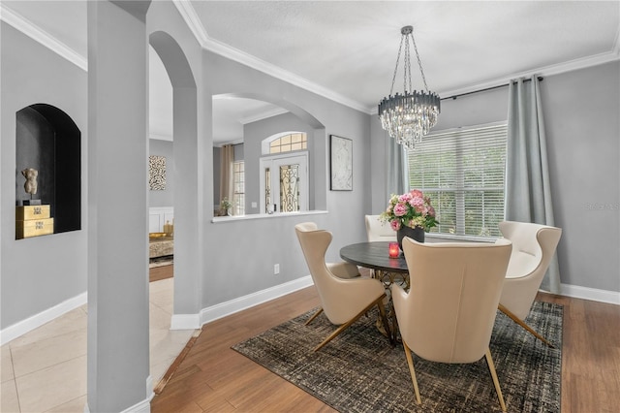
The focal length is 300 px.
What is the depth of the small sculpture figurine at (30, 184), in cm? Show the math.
Edges: (28, 168), (32, 197)
Physical span ≈ 28.4 cm
Span in the image = √((32 - 28)² + (197 - 168)²) = 29 px
Depth = focal length × physical span / span in the image = 300 × 28.4 / 29 = 293.8 cm
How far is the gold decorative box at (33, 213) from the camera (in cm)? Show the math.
Edges: (15, 213), (50, 212)
Physical span ≈ 32.3 cm
Span in the image = √((50 - 15)² + (213 - 212)²) = 35 px
Depth = focal length × physical span / span in the image = 300 × 32.3 / 35 = 276.9 cm
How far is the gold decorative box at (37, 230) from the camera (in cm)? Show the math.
Edges: (15, 230), (53, 227)
Physical span ≈ 35.8 cm
Span in the image = √((53 - 15)² + (230 - 227)²) = 38 px
Depth = focal length × physical span / span in the image = 300 × 35.8 / 38 = 282.6 cm
